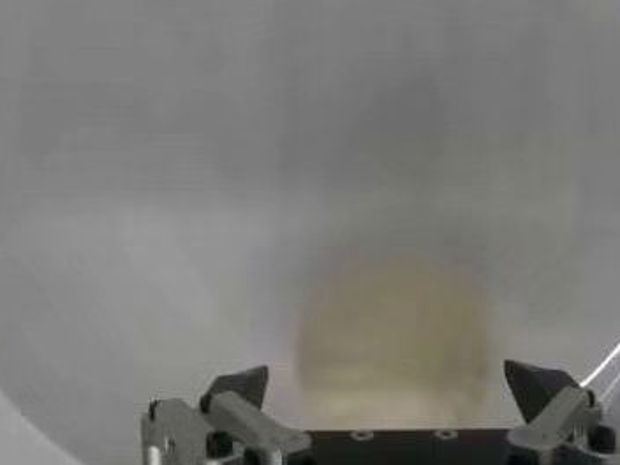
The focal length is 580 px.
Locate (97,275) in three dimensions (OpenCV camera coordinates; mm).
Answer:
(-82, 17, 234)

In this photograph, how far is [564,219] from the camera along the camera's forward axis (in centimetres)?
25.1

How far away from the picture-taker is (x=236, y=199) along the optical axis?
23.8cm

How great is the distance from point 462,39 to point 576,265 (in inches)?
4.43

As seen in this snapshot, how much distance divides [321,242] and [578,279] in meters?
0.119

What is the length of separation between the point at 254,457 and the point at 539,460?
2.92 inches

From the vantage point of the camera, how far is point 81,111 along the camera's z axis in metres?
0.227

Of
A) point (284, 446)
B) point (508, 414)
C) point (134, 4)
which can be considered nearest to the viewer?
point (284, 446)

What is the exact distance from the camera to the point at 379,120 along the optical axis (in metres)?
0.241

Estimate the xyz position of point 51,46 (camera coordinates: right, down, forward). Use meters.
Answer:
(-0.094, -0.068, 0.223)

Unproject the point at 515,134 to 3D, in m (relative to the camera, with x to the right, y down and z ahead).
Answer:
(0.089, -0.042, 0.246)

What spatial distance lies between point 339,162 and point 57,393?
5.70 inches

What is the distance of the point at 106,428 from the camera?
9.48 inches

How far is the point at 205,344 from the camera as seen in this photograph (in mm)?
243

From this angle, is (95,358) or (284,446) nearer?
(284,446)

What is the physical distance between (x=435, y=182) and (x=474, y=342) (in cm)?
7.4

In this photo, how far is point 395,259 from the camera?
24.7 centimetres

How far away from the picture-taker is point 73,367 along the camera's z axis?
0.774 ft

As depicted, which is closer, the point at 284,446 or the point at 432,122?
the point at 284,446

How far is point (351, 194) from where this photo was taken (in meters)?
0.243

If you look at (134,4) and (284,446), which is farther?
(134,4)

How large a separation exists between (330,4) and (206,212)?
0.317 feet

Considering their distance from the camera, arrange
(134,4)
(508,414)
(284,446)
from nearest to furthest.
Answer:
(284,446) < (134,4) < (508,414)
